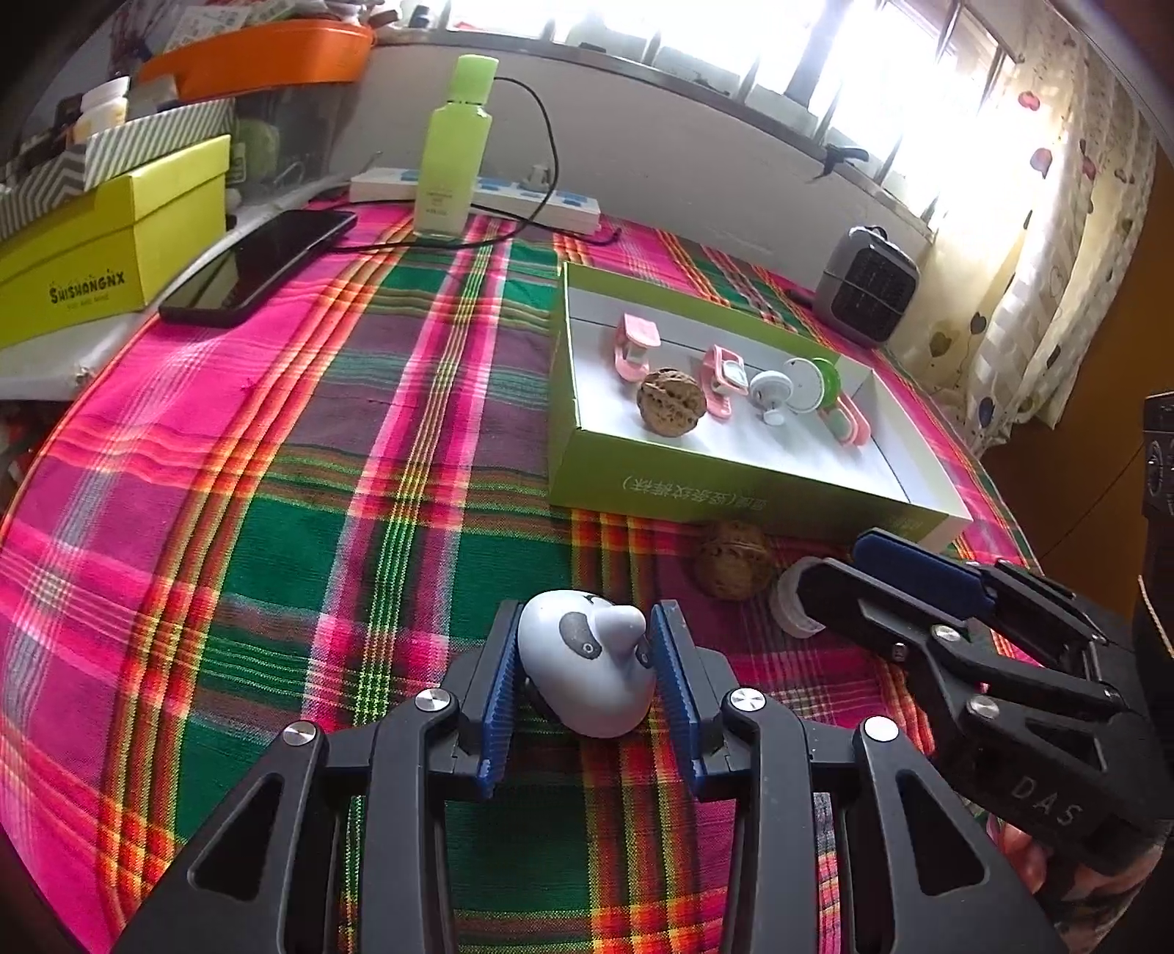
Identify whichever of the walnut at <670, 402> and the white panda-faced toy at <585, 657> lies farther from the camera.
The walnut lies farther out.
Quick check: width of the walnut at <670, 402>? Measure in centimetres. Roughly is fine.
The walnut at <670, 402>: about 3 centimetres.
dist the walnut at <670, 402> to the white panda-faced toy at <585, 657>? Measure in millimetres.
That's roughly 119 millimetres.
